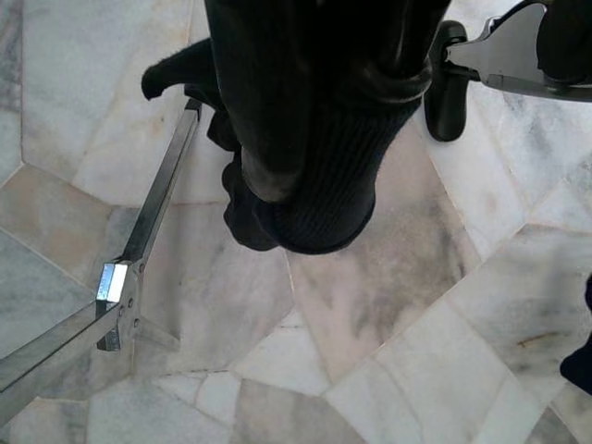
Need depth of the spot at (106,185) from the camera. Report lengths in inches. Round it. Digits only. 26
i need the depth for the spot at (83,160)
Report lengths in inches. Round it. Digits only. 26
If you stretched a string from the spot at (410,250) straight to the spot at (512,365), how long would it be? Report lengths in inches. Round it. Digits only. 12
Could you estimate how far the spot at (557,391) is from the camera? Report lengths in inches. Round it. Digits only. 29
What's the distance from my viewpoint to the spot at (410,250)? Report lengths in inches. Round it. Digits only. 27
Estimate the camera's range to the spot at (23,312). Report lengths in inches. Round it. Digits only. 27
Quick one: depth of the spot at (512,365)? Report lengths in inches. Round it. Digits only. 29
